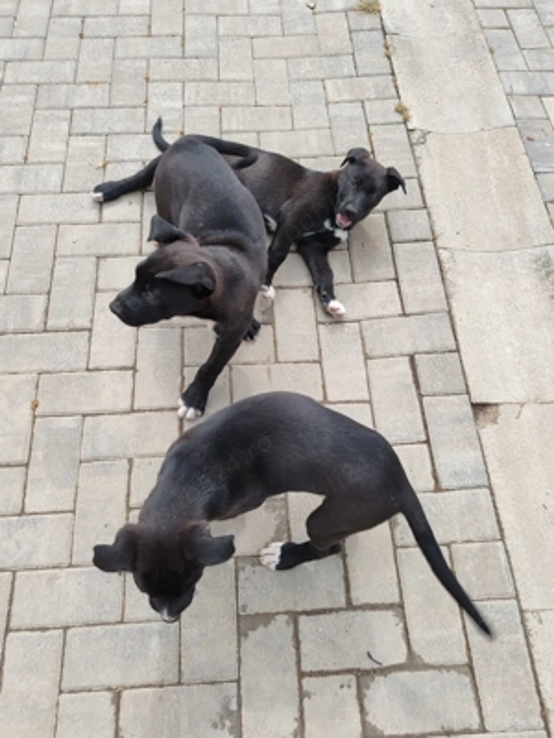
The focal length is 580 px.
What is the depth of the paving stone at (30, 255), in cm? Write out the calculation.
Edge pixels: (36, 225), (26, 293)
Real span ≈ 16.8 cm
Span in the image = sqrt((36 - 26)^2 + (293 - 225)^2) = 69 px
Distance from the camera = focal length * real span / span in the image = 580 * 16.8 / 69 = 141.2 cm
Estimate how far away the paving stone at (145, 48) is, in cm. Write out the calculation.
Edge pixels: (116, 47), (181, 47)
Real span ≈ 20.0 cm
Span in the image = 181 - 116 = 65 px
Distance from the camera = focal length * real span / span in the image = 580 * 20.0 / 65 = 178.5 cm
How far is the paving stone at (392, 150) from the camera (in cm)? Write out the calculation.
Edge pixels: (401, 123), (401, 175)
Real span ≈ 14.3 cm
Span in the image = 175 - 123 = 52 px
Distance from the camera = focal length * real span / span in the image = 580 * 14.3 / 52 = 159.5 cm
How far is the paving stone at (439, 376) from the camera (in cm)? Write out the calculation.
Edge pixels: (417, 373), (463, 373)
Real span ≈ 10.3 cm
Span in the image = 463 - 417 = 46 px
Distance from the camera = focal length * real span / span in the image = 580 * 10.3 / 46 = 129.9 cm
